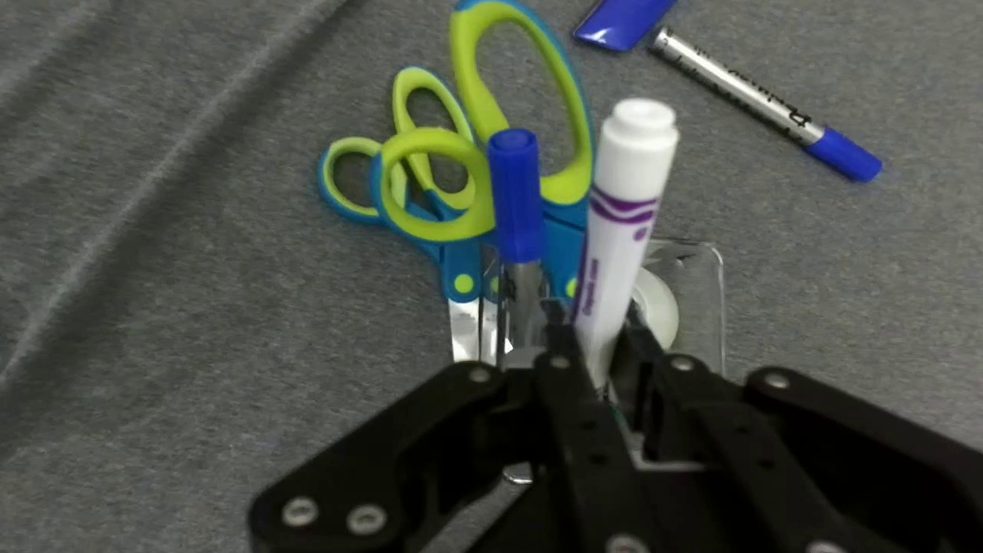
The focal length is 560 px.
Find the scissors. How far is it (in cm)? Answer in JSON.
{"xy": [411, 147], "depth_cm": 18.4}
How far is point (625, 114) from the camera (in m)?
0.109
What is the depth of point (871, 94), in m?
0.365
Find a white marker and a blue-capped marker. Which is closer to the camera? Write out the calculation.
White marker: at (640, 135), depth: about 10.8 cm
Blue-capped marker: at (824, 143), depth: about 33.7 cm
Depths: 10.8 < 33.7
Answer: white marker
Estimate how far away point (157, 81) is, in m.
0.273
